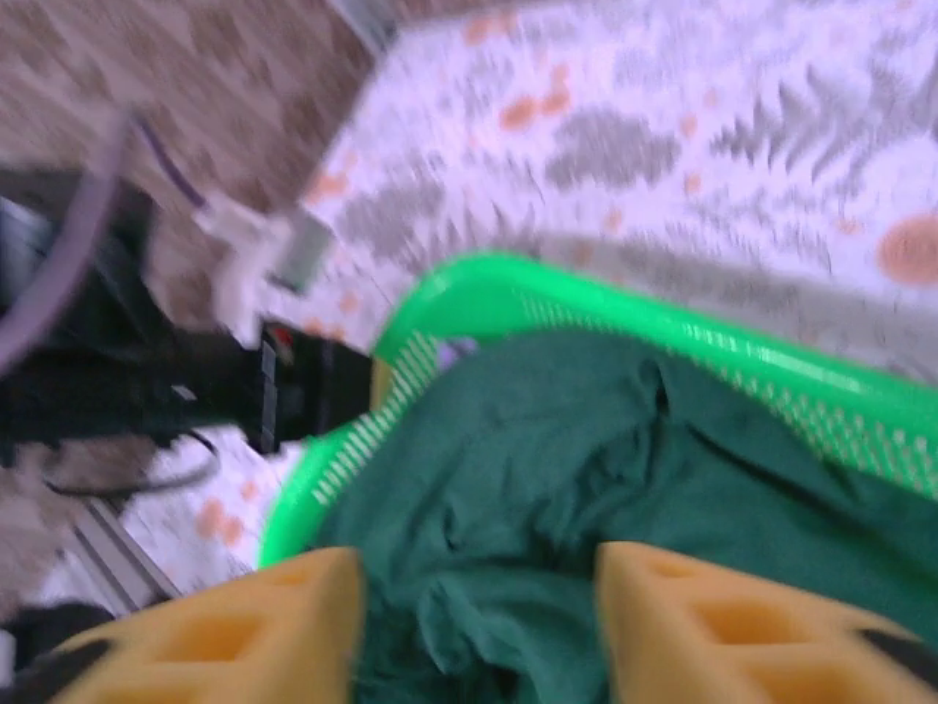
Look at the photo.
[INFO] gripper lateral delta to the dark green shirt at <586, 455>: 6.2 cm to the right
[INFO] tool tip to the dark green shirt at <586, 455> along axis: 18.6 cm
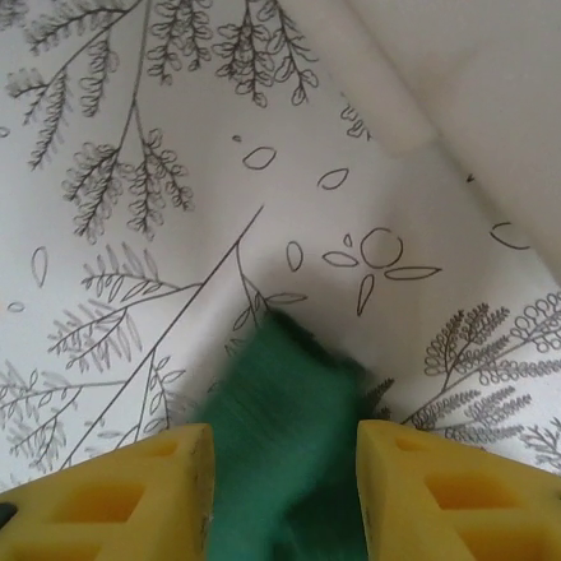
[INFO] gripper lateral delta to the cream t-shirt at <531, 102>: 3.0 cm to the right
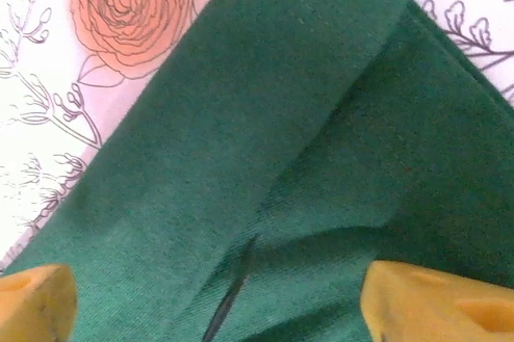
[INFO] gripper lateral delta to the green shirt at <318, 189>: 2.1 cm to the right
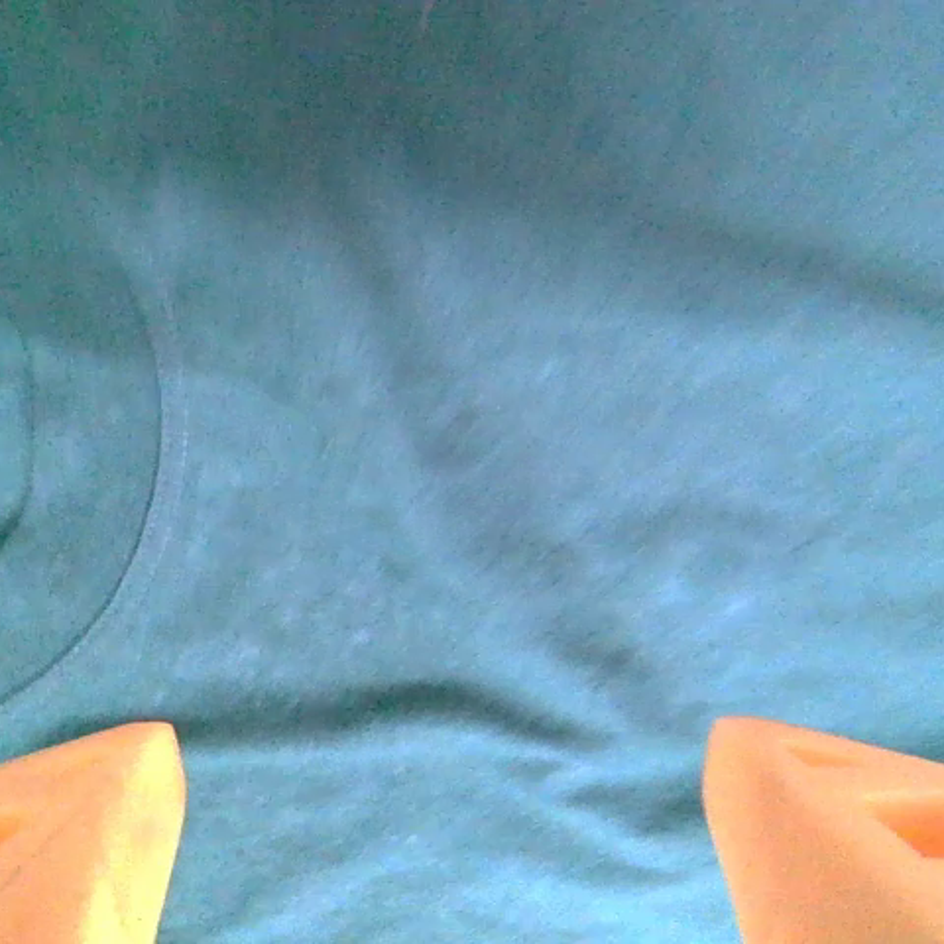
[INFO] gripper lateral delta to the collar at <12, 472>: 8.1 cm to the left
